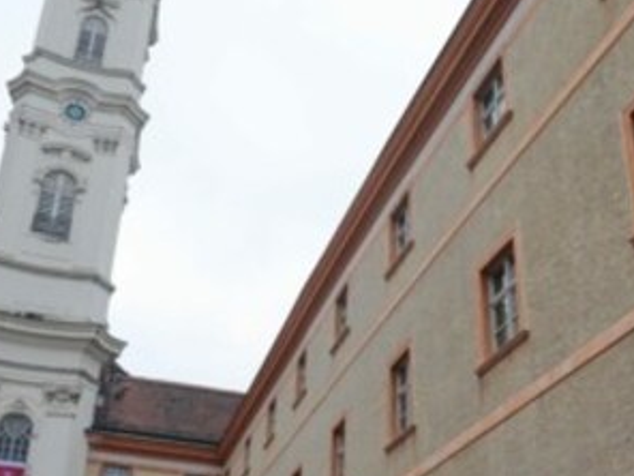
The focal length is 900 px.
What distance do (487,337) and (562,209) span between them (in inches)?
96.5

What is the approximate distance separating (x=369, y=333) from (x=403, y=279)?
6.34 feet

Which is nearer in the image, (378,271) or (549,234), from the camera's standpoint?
(549,234)

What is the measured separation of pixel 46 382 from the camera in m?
32.2

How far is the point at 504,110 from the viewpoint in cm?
1249

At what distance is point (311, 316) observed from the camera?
74.8 ft

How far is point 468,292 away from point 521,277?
1.87m

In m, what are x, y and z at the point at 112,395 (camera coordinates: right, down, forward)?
(-8.68, 6.84, 39.61)

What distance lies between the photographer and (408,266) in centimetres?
1569

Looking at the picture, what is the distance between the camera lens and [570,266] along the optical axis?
9.92 m

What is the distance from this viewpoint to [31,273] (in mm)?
33731

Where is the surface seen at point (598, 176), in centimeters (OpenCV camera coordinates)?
(311, -67, 970)

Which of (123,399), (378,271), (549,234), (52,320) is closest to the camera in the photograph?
(549,234)

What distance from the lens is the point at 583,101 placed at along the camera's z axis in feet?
33.8

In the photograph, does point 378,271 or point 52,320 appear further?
point 52,320

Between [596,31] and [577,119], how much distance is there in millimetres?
1030

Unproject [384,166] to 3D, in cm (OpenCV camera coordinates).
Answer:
(135, -137, 1750)

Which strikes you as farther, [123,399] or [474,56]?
[123,399]

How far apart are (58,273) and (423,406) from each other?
22.9m

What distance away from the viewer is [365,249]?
18.9 m

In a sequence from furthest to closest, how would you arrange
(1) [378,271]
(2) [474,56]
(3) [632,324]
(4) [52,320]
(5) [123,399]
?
1. (5) [123,399]
2. (4) [52,320]
3. (1) [378,271]
4. (2) [474,56]
5. (3) [632,324]

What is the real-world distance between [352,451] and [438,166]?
5943 mm

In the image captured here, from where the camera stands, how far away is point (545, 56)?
459 inches
